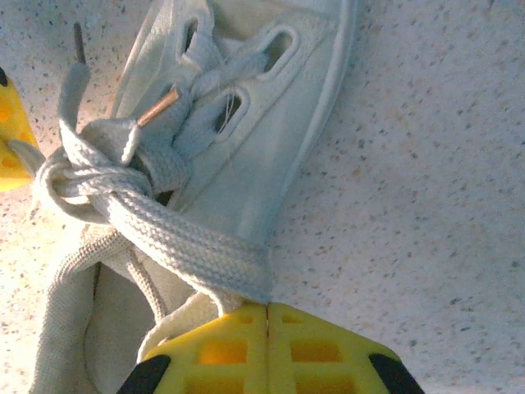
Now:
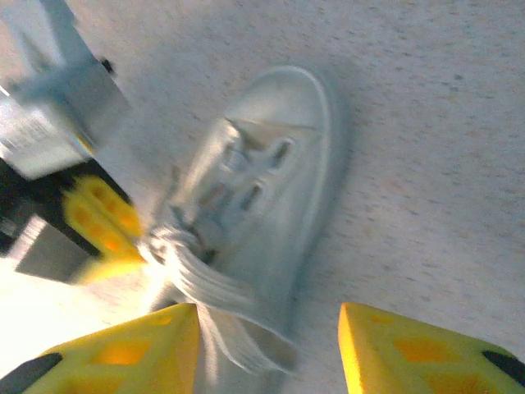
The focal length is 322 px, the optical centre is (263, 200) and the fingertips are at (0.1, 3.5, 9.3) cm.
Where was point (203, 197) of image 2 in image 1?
[150, 102]
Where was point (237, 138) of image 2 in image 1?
[205, 13]
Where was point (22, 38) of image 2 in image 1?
out of view
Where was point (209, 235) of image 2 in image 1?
[163, 167]
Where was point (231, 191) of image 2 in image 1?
[196, 100]
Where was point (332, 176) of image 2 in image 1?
[335, 94]
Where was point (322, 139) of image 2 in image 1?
[335, 35]
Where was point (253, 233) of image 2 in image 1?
[227, 166]
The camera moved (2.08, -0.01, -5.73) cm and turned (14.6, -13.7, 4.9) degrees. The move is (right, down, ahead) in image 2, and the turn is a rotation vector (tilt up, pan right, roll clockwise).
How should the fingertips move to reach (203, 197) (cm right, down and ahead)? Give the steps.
Same point in image 1: (150, 102)
Lens distortion: small
With the camera's turn undone = (150, 102) rotated by (-14.6, 13.7, -4.9) degrees = (230, 196)
Parallax in x = 230 - 203 = 27 px
Pixels from centre = 230 - 263 = -33 px
Depth = (focal length * move right - pixels from centre * move ahead) / parallax = (322 * 2.08 - (-33) * (-5.73)) / 27 = (669.76 - 189.09) / 27 = 480.67 / 27 = 17.8 cm
Right of the camera = (x - centre x) * depth / focal length = (203 - 263) * 17.8 / 322 = -3.3 cm
Down from the camera = (y - centre y) * depth / focal length = (197 - 200) * 17.8 / 322 = -0.2 cm
Offset = (right, down, depth) - fingertips = (-3.3, -0.2, 17.8) - (0.1, 3.5, 9.3) = (-3.4, -3.7, 8.5) cm
If I closed now, would that point be between the fingertips? no
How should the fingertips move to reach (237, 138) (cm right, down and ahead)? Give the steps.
Same point in image 1: (205, 13)
Lens distortion: small
With the camera's turn undone = (205, 13) rotated by (-14.6, 13.7, -4.9) degrees = (274, 114)
Parallax in x = 274 - 237 = 37 px
Pixels from centre = 274 - 263 = 11 px
Depth = (focal length * move right - pixels from centre * move ahead) / parallax = (322 * 2.08 - 11 * (-5.73)) / 37 = (669.76 - (-63.03)) / 37 = 732.79 / 37 = 19.8 cm
Right of the camera = (x - centre x) * depth / focal length = (237 - 263) * 19.8 / 322 = -1.6 cm
Down from the camera = (y - centre y) * depth / focal length = (138 - 200) * 19.8 / 322 = -3.8 cm
Offset = (right, down, depth) - fingertips = (-1.6, -3.8, 19.8) - (0.1, 3.5, 9.3) = (-1.7, -7.3, 10.5) cm
If I closed now, would that point be between the fingertips? no
